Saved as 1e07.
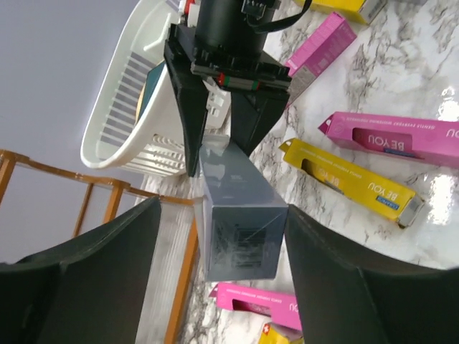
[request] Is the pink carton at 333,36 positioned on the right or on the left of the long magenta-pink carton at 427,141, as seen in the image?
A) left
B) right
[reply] A
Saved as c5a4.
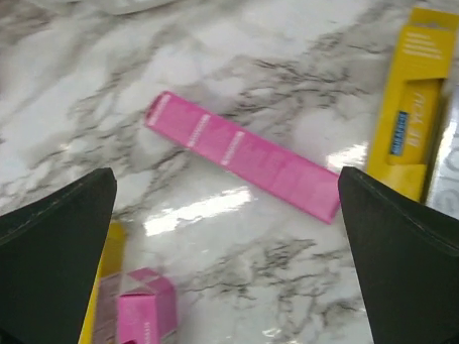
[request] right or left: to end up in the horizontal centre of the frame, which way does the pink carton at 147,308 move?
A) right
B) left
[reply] A
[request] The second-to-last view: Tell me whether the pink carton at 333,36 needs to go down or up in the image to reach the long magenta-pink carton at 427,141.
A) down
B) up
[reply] A
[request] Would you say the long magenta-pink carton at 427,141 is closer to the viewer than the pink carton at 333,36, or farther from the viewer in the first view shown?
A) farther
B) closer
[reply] B
